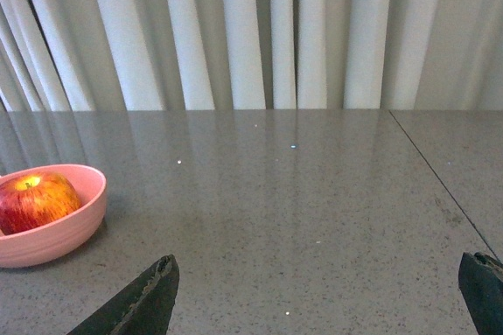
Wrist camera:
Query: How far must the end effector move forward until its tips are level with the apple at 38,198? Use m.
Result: Around 0.196 m to go.
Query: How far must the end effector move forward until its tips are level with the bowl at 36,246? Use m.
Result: Around 0.151 m to go.
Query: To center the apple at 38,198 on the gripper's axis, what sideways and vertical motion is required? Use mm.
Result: It's 235 mm left and 103 mm down in the gripper's frame.
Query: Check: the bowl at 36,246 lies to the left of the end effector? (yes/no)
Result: Yes.
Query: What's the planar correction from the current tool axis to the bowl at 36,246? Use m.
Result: The alignment correction needed for the bowl at 36,246 in the gripper's own frame is 0.216 m left and 0.123 m down.
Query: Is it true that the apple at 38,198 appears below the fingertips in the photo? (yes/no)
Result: No.
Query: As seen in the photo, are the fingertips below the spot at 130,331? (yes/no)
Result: No.
